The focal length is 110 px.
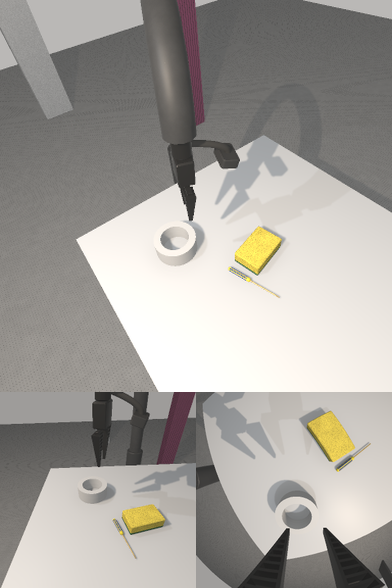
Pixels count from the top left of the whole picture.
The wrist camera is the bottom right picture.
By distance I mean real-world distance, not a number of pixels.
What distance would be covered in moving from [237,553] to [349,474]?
7.609 ft

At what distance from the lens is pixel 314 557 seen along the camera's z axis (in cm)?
152.1

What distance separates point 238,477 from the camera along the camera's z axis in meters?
0.29

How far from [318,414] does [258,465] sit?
21.5 centimetres

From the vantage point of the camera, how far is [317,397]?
8.32 inches

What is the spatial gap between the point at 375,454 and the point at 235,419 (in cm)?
44.0

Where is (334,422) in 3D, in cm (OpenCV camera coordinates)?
(9.4, -15.9, 20.1)

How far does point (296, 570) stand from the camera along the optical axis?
1666mm

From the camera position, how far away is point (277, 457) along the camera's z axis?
271 mm

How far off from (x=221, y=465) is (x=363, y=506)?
0.48m

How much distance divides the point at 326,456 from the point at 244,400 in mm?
308

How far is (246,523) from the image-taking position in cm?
34.1

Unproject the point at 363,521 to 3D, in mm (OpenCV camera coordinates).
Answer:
(245, 112, 308)

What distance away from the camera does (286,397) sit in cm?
21.7

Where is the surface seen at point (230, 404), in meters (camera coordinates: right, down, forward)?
(-0.214, -0.280, 0.225)

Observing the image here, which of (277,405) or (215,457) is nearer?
(277,405)

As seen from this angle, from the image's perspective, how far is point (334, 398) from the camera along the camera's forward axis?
0.21 meters

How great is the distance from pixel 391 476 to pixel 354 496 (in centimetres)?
16.7

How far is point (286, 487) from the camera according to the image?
0.958 feet
